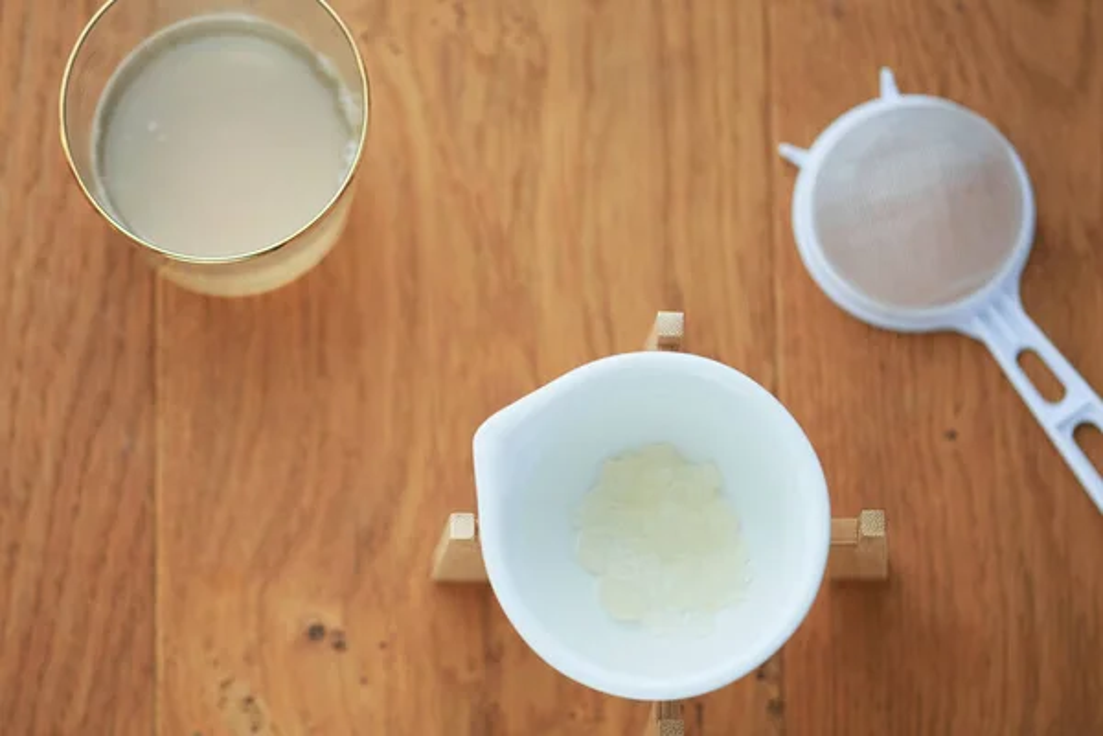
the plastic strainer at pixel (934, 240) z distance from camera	65.0 cm
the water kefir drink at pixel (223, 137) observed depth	61.8 cm
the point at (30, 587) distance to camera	63.2 cm
